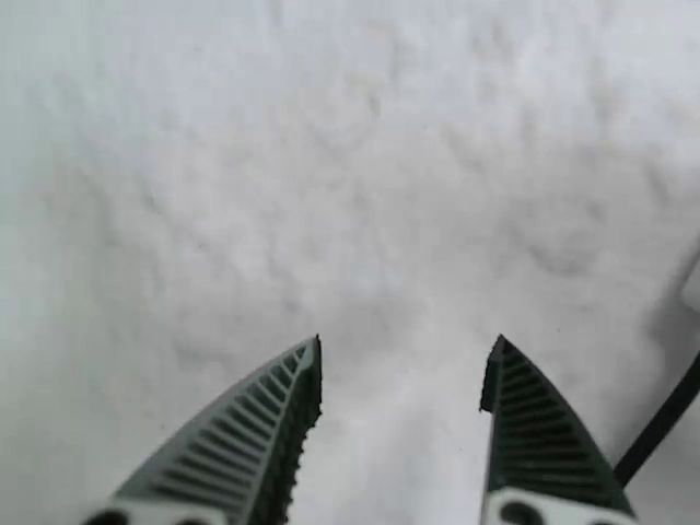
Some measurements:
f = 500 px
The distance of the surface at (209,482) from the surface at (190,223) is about 8.5 cm.
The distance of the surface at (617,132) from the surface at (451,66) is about 4.7 cm.
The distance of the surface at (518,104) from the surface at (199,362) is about 11.8 cm.
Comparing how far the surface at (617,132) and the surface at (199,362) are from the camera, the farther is the surface at (199,362).
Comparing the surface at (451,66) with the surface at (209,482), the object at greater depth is the surface at (451,66).
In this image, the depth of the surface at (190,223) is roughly 15.0 cm.
